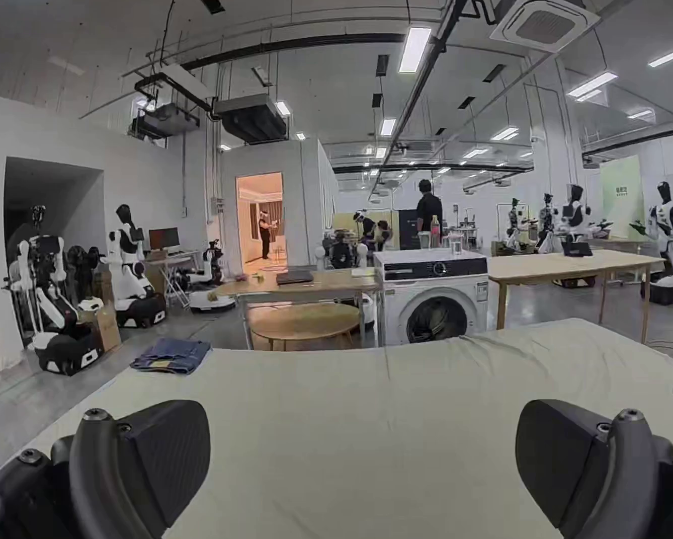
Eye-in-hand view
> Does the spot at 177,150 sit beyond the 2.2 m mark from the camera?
Yep
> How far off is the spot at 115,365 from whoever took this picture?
2.05 m
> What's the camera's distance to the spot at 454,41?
4.53 m
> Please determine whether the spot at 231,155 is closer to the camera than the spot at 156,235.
Nope
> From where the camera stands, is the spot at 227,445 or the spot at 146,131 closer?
The spot at 227,445
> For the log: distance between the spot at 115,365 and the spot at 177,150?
5.01 m
